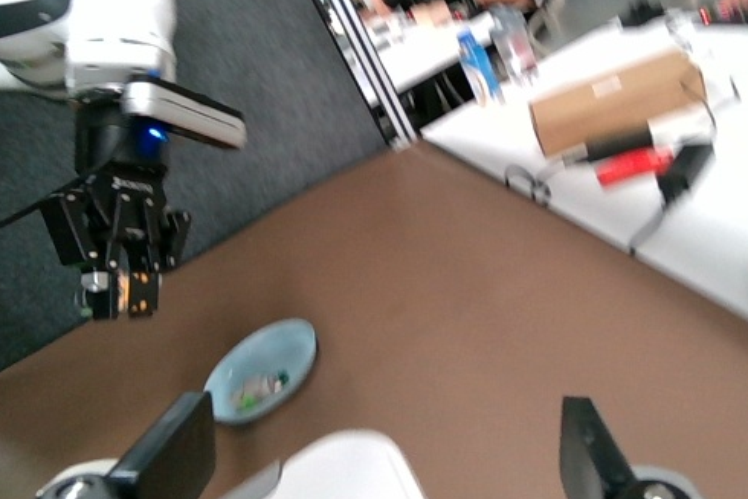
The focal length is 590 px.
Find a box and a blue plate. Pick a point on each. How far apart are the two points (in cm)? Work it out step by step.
Box: pixel (617, 103), depth ~ 104.1 cm
Blue plate: pixel (264, 370), depth ~ 85.6 cm
Gap across the image ~ 70.6 cm
Depth gap = 104.1 - 85.6 = 18.5 cm
Distance = sqrt(gap across the image**2 + depth gap**2) = sqrt(70.6**2 + 18.5**2) = 73.0 cm
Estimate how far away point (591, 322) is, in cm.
67.7
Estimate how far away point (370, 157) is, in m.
1.54
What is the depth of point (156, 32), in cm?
50.9
